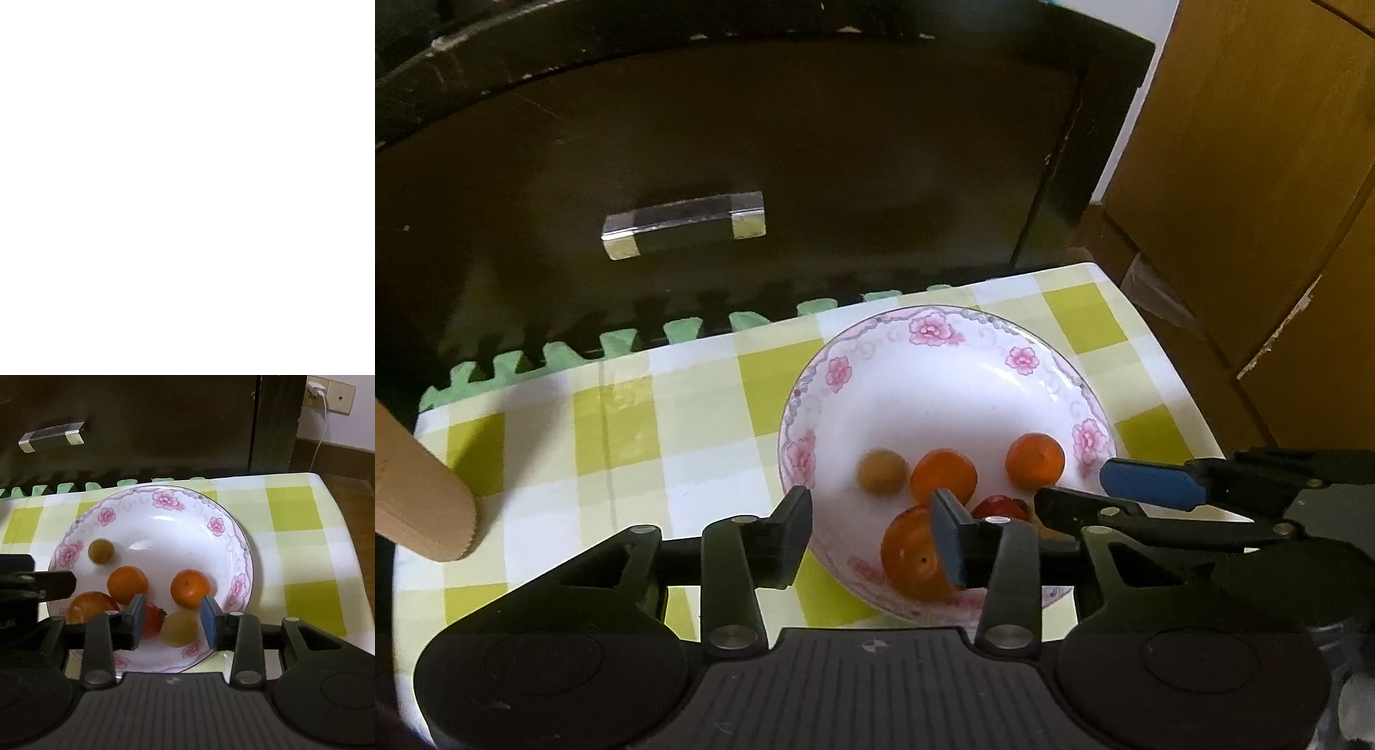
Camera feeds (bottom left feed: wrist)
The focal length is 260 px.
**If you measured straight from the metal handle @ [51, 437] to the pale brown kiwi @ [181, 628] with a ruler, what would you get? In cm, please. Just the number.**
23.8

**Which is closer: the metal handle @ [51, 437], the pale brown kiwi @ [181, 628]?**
pale brown kiwi

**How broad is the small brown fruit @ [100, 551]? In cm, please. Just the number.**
2.7

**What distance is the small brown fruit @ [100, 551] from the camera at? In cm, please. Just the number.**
24.5

